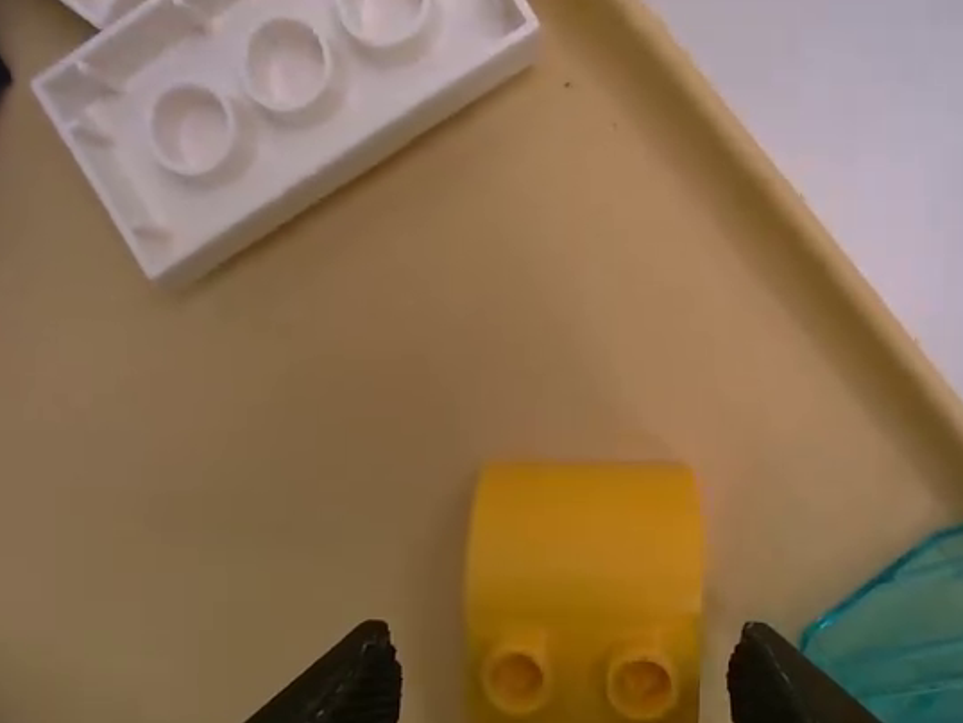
Question: Are my finger tips less than 0.3 in off from the yellow block seen at (582, 564)?
Answer: no

